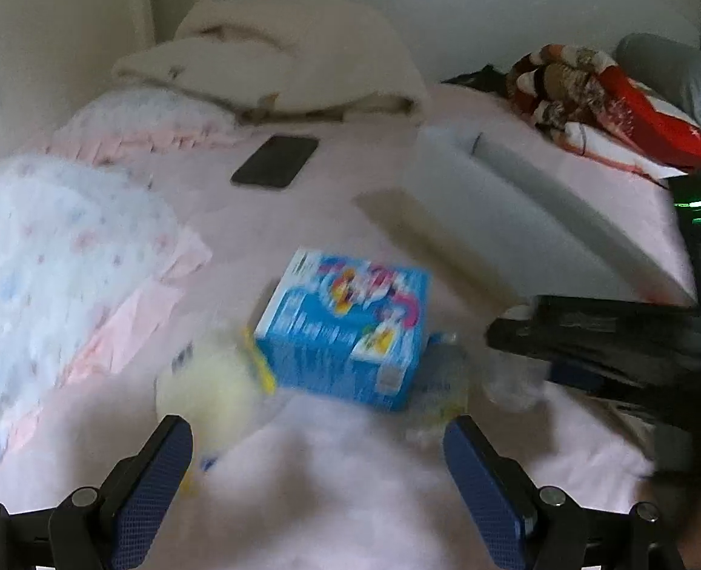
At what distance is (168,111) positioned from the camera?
53.4cm

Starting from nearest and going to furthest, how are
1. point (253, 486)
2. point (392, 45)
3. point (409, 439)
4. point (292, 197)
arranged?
point (253, 486), point (409, 439), point (292, 197), point (392, 45)

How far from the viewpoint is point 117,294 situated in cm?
26.9

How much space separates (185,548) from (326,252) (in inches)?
10.89

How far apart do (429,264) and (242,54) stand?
55.3 cm

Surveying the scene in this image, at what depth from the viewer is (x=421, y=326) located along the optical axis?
8.84 inches

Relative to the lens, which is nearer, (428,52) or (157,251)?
(157,251)

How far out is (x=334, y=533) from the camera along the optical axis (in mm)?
176

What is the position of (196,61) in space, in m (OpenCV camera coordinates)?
(-0.277, -0.430, 0.568)

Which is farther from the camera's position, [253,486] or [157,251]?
[157,251]

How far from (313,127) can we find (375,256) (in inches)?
14.79

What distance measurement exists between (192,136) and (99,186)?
0.249m

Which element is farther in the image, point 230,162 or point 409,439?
point 230,162

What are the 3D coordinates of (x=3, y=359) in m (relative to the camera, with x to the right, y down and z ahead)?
(-0.263, 0.051, 0.188)

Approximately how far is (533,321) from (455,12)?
1.153m

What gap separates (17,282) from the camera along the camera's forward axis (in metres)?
0.222

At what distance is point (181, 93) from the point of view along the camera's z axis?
1.851 feet

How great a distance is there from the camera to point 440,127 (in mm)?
326

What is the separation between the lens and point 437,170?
30.8 centimetres

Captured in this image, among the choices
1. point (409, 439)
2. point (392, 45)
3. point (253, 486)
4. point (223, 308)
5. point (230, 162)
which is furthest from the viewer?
point (392, 45)

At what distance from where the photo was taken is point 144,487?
6.9 centimetres

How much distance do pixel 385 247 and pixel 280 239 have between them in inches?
4.14

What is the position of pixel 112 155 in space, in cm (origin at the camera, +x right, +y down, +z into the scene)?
(-39.9, -23.3, 51.8)
